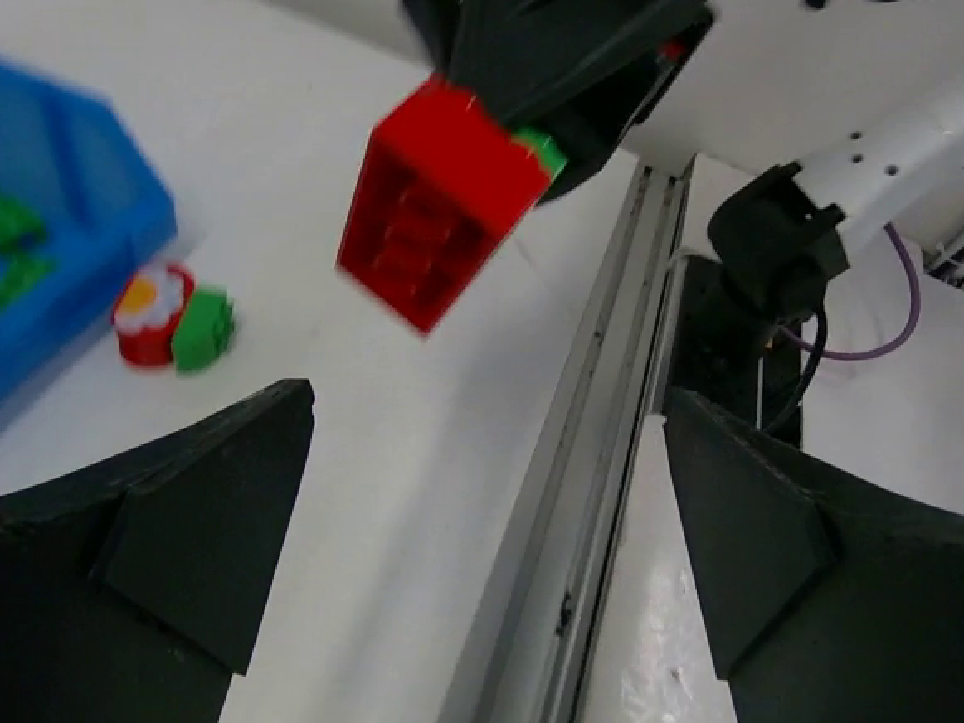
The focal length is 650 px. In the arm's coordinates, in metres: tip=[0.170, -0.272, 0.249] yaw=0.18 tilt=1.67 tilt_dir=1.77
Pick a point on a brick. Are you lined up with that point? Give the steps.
Brick: at (447, 201)
Going straight down, the gripper lands at: (378, 701)
Gap right in the picture ~ -0.018 m (measured parallel to the ground, though from here the point appears right of the landing spot)
Gap up in the picture ~ 0.015 m
Picture right, in the arm's axes = (cos(yaw), sin(yaw)) = (cos(0.18), sin(0.18)) = (0.984, 0.179)
Picture up, in the arm's axes = (-sin(yaw), cos(yaw)) = (-0.179, 0.984)
Move = gap right * picture right + gap up * picture up = -0.018 * (0.984, 0.179) + 0.015 * (-0.179, 0.984) = (-0.020, 0.012) m
Goal = tip + move = (0.170, -0.272) + (-0.020, 0.012) = (0.150, -0.260) m
Distance to move = sqrt((-0.020)**2 + 0.012**2) = 0.023 m
Lined up (within 0.02 m)? 0.023 >= 0.02, so no
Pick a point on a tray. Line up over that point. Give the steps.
Tray: at (63, 194)
Going straight down, the gripper lands at: (378, 701)
Gap right in the picture ~ -0.252 m
Gap up in the picture ~ 0.268 m
Picture right, in the arm's axes = (cos(yaw), sin(yaw)) = (cos(0.18), sin(0.18)) = (0.984, 0.179)
Picture up, in the arm's axes = (-sin(yaw), cos(yaw)) = (-0.179, 0.984)
Move = gap right * picture right + gap up * picture up = -0.252 * (0.984, 0.179) + 0.268 * (-0.179, 0.984) = (-0.296, 0.219) m
Goal = tip + move = (0.170, -0.272) + (-0.296, 0.219) = (-0.126, -0.053) m
Distance to move = sqrt((-0.296)**2 + 0.219**2) = 0.368 m
Lined up before moving (within 0.02 m)? 0.368 >= 0.02, so no
